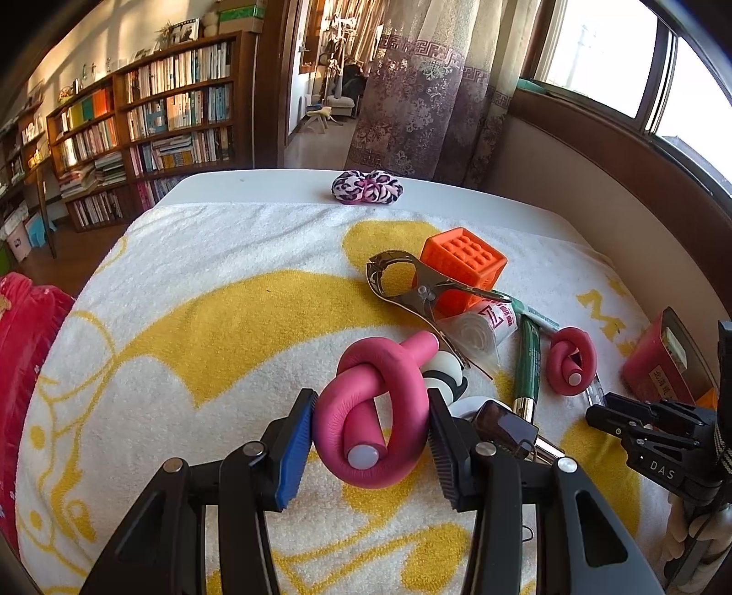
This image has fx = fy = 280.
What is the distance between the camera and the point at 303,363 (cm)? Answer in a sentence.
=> The point at 303,363 is at a depth of 18.0 centimetres.
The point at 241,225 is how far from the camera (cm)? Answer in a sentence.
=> The point at 241,225 appears at a camera distance of 27.7 centimetres.
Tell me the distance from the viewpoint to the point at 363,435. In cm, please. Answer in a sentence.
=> The camera's distance to the point at 363,435 comes out to 9.7 centimetres.
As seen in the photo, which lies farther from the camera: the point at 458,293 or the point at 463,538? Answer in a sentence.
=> As for the point at 458,293 and the point at 463,538, the farther away is the point at 458,293.
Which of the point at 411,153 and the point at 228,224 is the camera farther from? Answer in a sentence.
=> Seen from the camera, of the point at 411,153 and the point at 228,224 the further one is the point at 411,153.
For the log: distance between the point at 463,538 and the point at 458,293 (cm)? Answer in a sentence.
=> The segment joining the point at 463,538 and the point at 458,293 has a length of 16.4 centimetres.
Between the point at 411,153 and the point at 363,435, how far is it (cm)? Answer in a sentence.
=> Taking depth into account, the point at 363,435 and the point at 411,153 are 76.2 centimetres apart.
